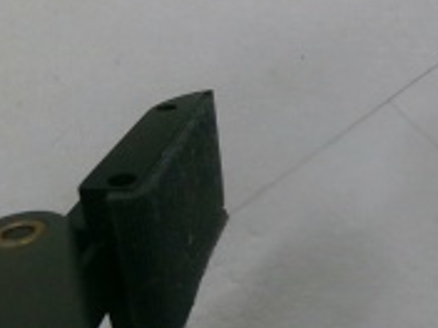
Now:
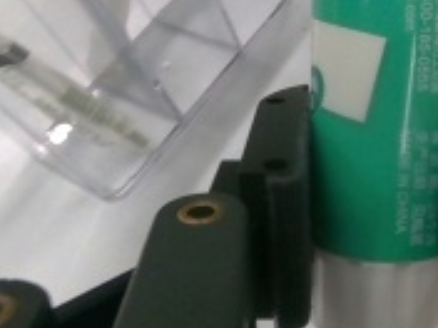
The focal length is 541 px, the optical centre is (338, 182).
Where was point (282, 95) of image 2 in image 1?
on the gripper
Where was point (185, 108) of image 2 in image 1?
out of view
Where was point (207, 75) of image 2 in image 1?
out of view
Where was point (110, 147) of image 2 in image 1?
out of view
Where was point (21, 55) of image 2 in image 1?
out of view
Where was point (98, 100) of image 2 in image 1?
out of view
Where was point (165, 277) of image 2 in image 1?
on the gripper
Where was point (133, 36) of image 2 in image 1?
out of view
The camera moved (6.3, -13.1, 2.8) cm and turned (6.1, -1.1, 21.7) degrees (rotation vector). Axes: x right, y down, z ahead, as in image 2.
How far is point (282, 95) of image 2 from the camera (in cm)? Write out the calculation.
Same point in image 1: it moves with the camera, so can't triangulate
Depth ~ 11.1 cm
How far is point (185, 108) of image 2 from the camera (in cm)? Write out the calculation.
Same point in image 1: out of view, so can't triangulate
Depth ~ 21.6 cm
